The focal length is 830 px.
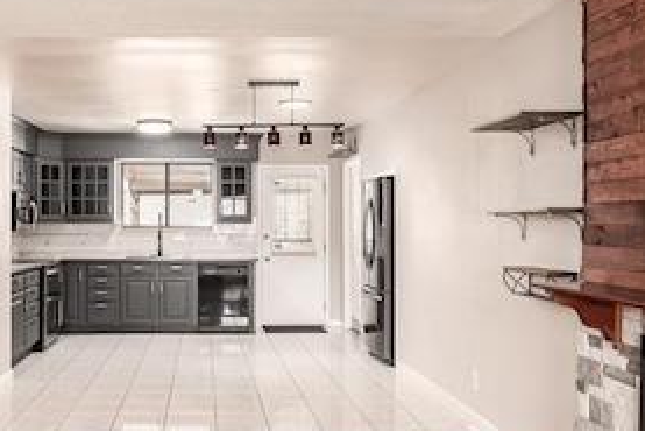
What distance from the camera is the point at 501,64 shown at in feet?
16.7

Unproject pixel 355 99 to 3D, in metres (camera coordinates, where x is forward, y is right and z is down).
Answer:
(7.40, 0.27, -1.04)

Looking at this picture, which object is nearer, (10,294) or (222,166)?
(10,294)

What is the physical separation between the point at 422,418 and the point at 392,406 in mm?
395

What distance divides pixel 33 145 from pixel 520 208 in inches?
248

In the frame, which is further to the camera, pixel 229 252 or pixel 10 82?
pixel 229 252

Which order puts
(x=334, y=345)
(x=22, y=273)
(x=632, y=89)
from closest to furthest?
(x=632, y=89), (x=22, y=273), (x=334, y=345)

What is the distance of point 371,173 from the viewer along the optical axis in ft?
28.8

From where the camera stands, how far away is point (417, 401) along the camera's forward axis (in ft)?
20.3

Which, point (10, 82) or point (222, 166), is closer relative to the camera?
point (10, 82)

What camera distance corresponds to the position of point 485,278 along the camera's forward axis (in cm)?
529

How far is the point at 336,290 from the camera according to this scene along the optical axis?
1037 cm

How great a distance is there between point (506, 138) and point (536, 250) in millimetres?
760

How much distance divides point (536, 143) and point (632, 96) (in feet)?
3.79

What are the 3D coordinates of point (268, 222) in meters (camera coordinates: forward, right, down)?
(10.23, -0.69, 0.08)

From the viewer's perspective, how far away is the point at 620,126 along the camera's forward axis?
137 inches

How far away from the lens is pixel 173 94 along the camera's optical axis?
6.89 metres

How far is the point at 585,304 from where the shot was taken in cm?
333

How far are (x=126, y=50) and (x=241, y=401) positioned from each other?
2675 millimetres

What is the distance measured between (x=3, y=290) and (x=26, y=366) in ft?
3.34

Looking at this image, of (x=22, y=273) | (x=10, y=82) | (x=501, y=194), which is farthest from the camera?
(x=22, y=273)

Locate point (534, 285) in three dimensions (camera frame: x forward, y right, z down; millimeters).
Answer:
(4271, 1032, 344)

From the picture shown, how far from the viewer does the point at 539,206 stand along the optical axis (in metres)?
4.53
